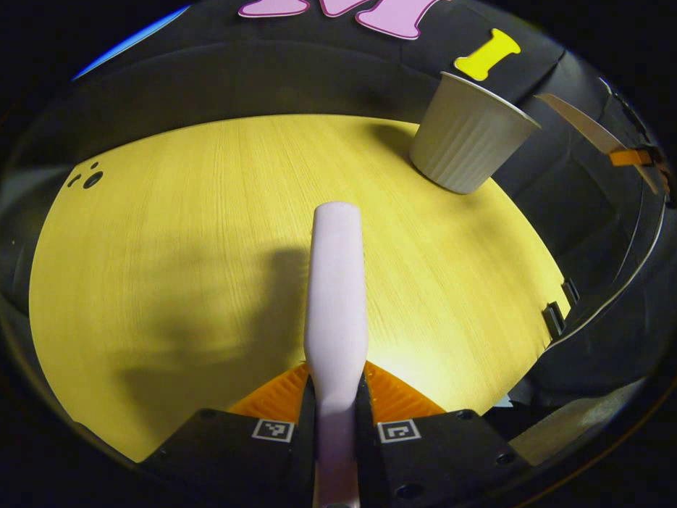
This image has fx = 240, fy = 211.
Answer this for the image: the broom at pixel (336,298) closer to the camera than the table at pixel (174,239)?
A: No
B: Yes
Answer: B
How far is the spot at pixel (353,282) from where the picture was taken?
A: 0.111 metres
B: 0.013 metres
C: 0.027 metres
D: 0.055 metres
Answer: A
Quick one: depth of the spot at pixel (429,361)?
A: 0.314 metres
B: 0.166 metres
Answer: B
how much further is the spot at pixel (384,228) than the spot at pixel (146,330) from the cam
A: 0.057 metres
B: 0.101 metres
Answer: B
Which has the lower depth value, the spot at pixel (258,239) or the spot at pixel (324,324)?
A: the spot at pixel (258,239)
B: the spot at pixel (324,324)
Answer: B
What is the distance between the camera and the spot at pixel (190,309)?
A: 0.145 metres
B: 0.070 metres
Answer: A
